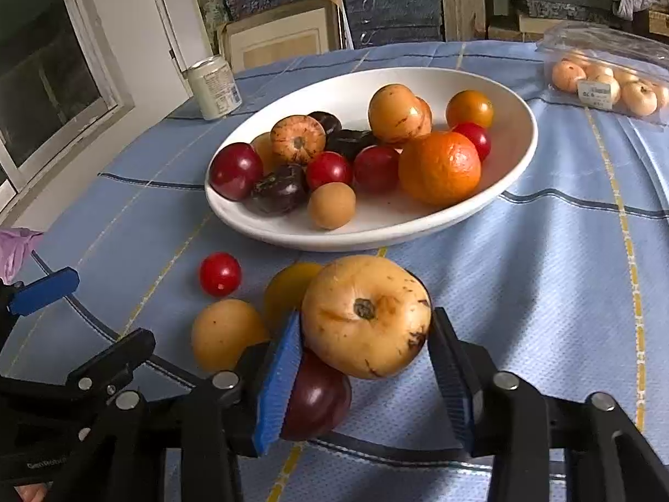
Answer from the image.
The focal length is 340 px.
<question>Is it correct to say that the dark maroon fruit at (x=282, y=190) sits farther from the camera than the tan round fruit at (x=364, y=308)?</question>
<answer>yes</answer>
<question>In a camera coordinate system whose z axis points into the scene, would the tan round fruit at (x=364, y=308) sit at a higher z than the dark maroon fruit at (x=282, y=190)?</question>
<answer>no</answer>
